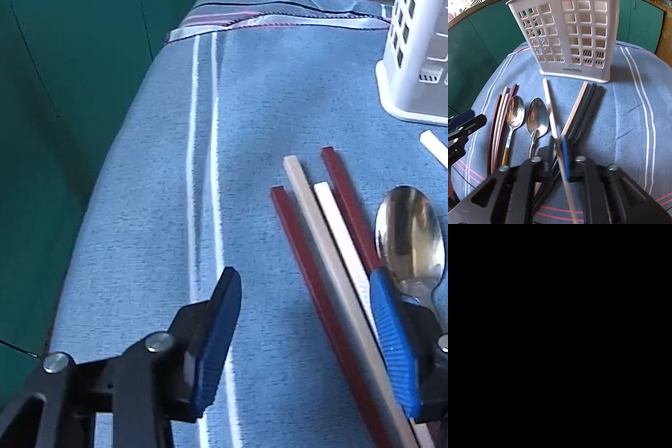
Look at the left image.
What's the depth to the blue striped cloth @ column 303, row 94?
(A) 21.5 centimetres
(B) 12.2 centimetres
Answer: A
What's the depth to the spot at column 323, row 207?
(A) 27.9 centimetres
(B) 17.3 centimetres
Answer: B
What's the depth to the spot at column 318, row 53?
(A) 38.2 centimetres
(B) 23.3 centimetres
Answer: B
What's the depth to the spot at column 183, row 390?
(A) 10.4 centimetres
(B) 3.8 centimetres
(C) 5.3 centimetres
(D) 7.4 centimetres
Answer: D
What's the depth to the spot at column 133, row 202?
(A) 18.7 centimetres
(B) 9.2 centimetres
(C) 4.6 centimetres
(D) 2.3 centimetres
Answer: A
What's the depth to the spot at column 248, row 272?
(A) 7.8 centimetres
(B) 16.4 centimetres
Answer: B
